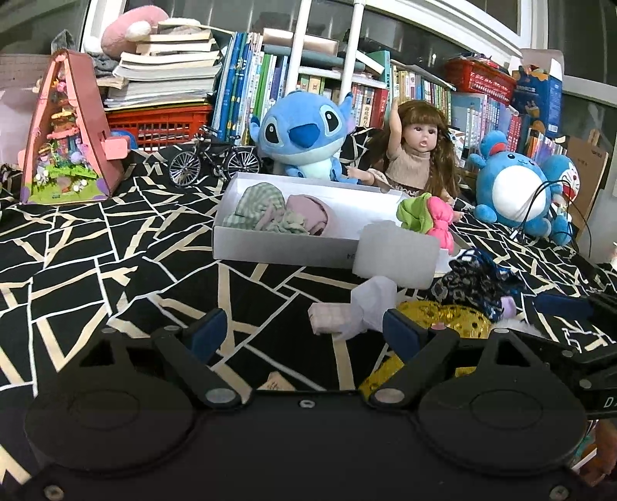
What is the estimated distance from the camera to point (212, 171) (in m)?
0.494

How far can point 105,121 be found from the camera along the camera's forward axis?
368 mm

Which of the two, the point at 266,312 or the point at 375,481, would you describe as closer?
the point at 375,481

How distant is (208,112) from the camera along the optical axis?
0.456 m

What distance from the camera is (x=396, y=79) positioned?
58.8 centimetres

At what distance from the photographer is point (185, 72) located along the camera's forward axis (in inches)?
15.96

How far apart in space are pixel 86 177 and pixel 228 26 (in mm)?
615

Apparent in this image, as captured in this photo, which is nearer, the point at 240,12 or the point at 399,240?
the point at 399,240

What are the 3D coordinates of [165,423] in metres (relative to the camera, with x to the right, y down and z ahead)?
(-0.029, 0.037, 0.045)

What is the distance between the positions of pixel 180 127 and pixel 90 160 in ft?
0.612

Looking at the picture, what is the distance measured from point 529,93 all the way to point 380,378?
3.224 ft

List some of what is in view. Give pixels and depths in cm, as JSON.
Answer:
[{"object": "model bicycle", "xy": [212, 158], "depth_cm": 48.7}, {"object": "round blue plush", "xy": [513, 189], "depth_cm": 50.7}, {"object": "doll", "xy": [417, 154], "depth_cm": 52.1}, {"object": "white box", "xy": [270, 247], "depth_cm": 27.0}, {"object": "pale pink fabric", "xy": [309, 212], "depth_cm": 31.6}, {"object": "pale folded cloth", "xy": [339, 314], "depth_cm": 21.2}]

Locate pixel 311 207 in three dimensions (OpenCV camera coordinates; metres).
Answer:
(0.005, -0.040, 0.322)

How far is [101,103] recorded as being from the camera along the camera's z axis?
0.355 m

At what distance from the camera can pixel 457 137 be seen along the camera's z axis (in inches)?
24.50

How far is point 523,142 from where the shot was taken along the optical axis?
67.1 cm

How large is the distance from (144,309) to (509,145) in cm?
96.7

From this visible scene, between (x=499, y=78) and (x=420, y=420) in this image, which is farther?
(x=499, y=78)
